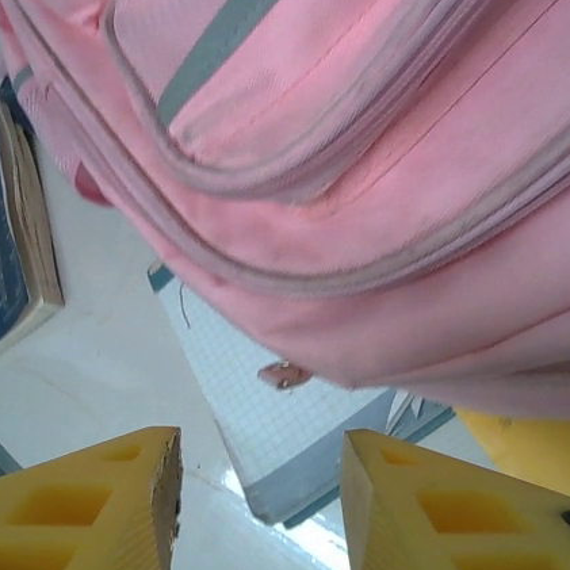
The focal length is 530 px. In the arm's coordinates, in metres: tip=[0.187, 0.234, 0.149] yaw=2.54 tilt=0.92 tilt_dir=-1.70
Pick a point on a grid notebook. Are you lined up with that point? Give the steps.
Grid notebook: at (283, 425)
Going straight down, the gripper lands at: (435, 446)
Error right in the image ≈ -0.064 m
Error up in the image ≈ 0.008 m
Image right, in the arm's axes = (cos(yaw), sin(yaw)) = (cos(2.54), sin(2.54)) = (-0.824, 0.566)
Image up, in the arm's axes = (-sin(yaw), cos(yaw)) = (-0.566, -0.824)
Move = error right × image right + error up × image up = -0.064 × (-0.824, 0.566) + 0.008 × (-0.566, -0.824) = (0.048, -0.043) m
Target = tip + move = (0.187, 0.234) + (0.048, -0.043) = (0.235, 0.191) m
Length of the move = √(0.048² + (-0.043)²) = 0.064 m
Lined up (within 0.02 m)? 0.064 ≥ 0.02, so no
